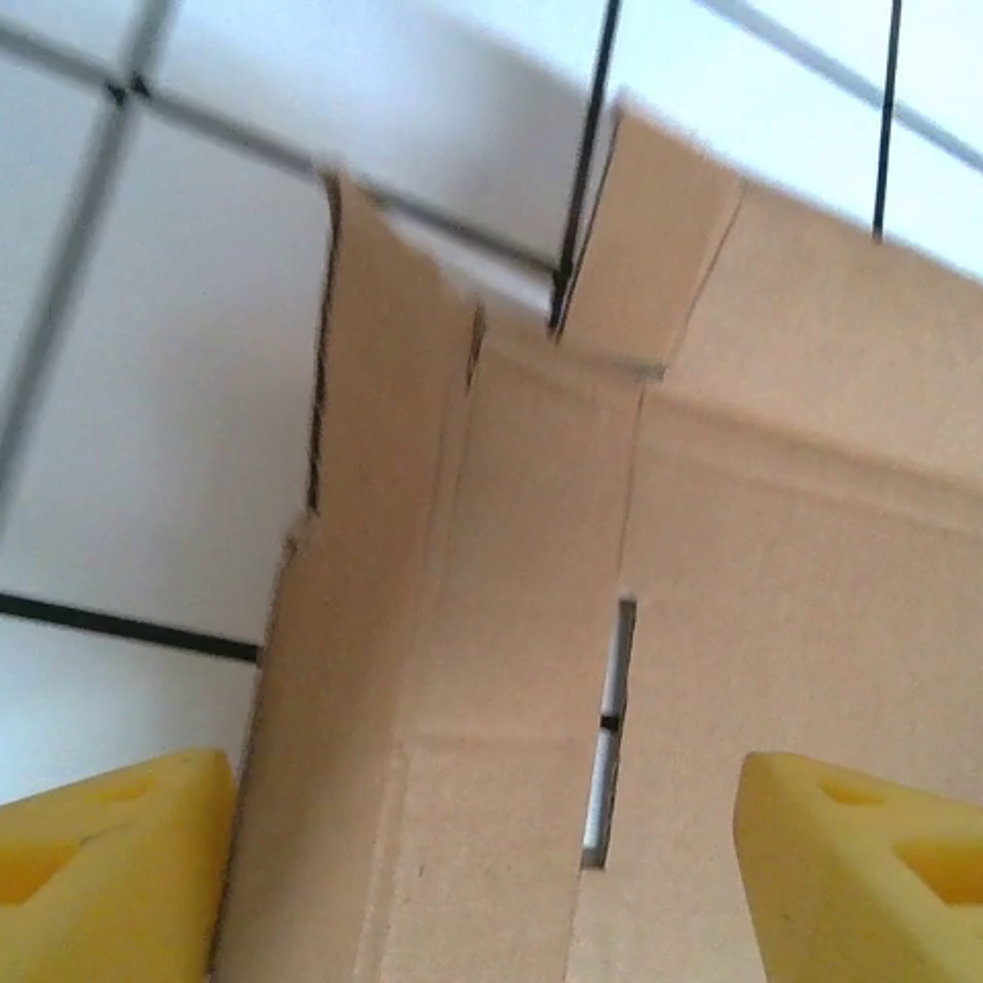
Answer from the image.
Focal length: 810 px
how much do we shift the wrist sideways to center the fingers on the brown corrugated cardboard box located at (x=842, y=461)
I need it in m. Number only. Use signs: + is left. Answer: -0.100
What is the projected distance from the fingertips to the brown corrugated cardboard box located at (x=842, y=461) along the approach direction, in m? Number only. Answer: 0.135
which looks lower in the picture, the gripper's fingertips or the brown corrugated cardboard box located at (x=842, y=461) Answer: the gripper's fingertips
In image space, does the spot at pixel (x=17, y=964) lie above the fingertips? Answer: no
